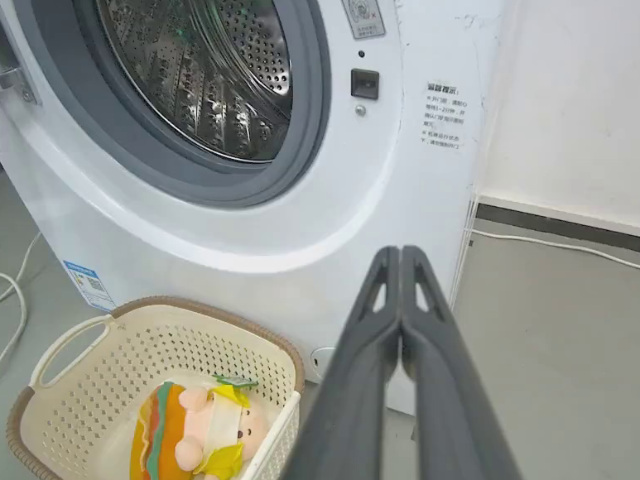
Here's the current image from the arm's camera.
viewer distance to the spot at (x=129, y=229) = 564mm.
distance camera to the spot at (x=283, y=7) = 305mm.
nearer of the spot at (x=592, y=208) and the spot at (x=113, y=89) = The spot at (x=113, y=89).
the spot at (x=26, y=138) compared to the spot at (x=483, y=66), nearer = The spot at (x=483, y=66).
